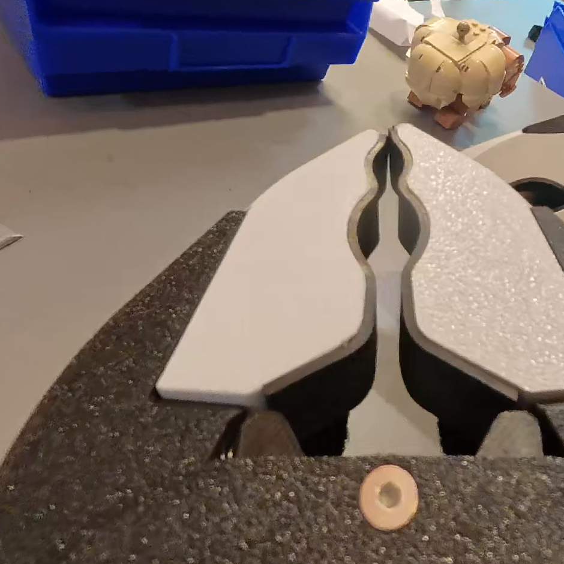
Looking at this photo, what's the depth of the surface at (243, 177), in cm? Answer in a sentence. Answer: The range from the camera to the surface at (243, 177) is 27.0cm.
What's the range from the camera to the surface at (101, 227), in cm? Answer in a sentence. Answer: Measured from the camera, the surface at (101, 227) is 23.1cm away.
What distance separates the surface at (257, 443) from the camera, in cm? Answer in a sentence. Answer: From the lens, the surface at (257, 443) is about 6.6cm away.
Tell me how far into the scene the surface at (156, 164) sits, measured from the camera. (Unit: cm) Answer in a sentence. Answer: Relative to the camera, the surface at (156, 164) sits at a depth of 26.2cm.
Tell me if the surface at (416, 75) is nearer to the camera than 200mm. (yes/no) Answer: No.
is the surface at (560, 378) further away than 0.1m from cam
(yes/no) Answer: No.
